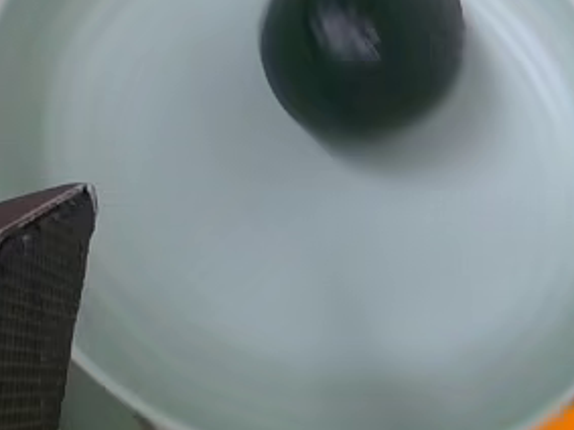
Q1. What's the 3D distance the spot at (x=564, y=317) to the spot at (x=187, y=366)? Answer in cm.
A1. 10.3

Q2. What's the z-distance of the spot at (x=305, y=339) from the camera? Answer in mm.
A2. 211

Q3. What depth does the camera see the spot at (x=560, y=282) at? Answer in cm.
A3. 22.8

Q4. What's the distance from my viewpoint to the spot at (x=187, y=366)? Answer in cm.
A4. 19.6

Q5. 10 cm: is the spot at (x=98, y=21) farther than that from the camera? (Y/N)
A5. Y

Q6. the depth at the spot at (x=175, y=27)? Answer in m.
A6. 0.241

